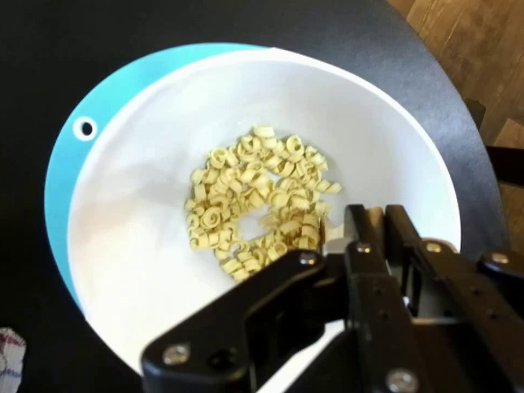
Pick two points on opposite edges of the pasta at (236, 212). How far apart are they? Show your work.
Physical span ~ 16.2 cm
Edge pixels: (188, 238), (327, 166)
Span in the image = sqrt((327 - 188)**2 + (238 - 166)**2) = 157 px
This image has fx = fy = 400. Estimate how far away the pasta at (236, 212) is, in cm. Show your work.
Distance from the camera = focal length * physical span / span in the image = 400 * 16.2 / 157 = 41.3 cm
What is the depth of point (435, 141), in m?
0.474
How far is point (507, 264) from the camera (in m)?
0.117
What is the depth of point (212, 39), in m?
0.414
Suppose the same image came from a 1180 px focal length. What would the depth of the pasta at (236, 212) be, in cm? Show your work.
Distance from the camera = focal length * physical span / span in the image = 1180 * 16.2 / 157 = 121.8 cm
